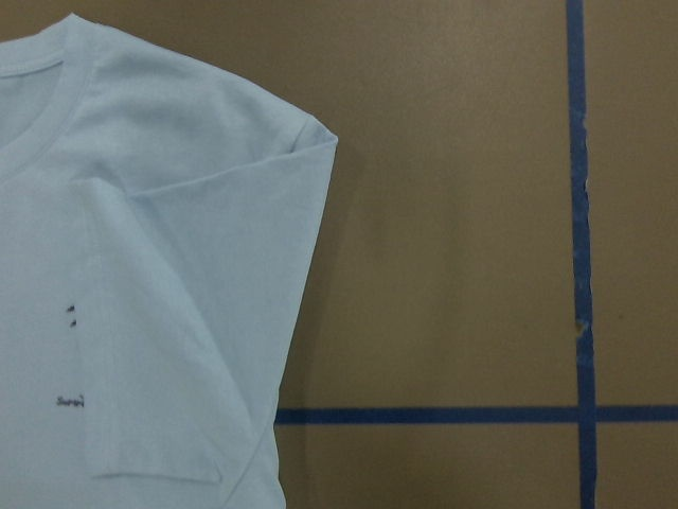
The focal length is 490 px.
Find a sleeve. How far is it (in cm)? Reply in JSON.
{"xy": [201, 260], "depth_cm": 29.9}
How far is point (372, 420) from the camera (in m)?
0.290
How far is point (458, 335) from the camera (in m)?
0.290
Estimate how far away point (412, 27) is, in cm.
29.9
